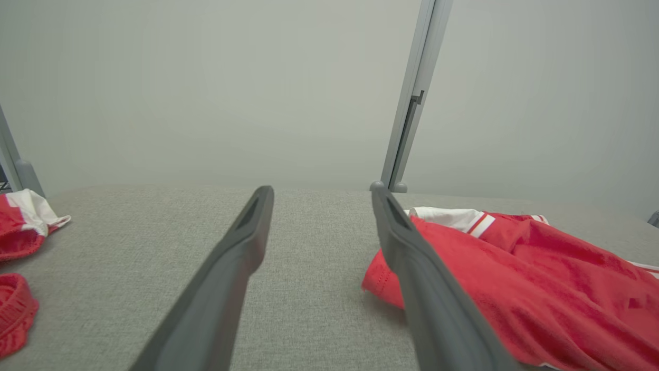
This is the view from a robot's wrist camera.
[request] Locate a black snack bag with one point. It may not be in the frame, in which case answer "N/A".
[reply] N/A
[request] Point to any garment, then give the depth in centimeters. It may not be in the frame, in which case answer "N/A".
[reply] (521, 285), 20.3 cm
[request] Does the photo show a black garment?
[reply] no
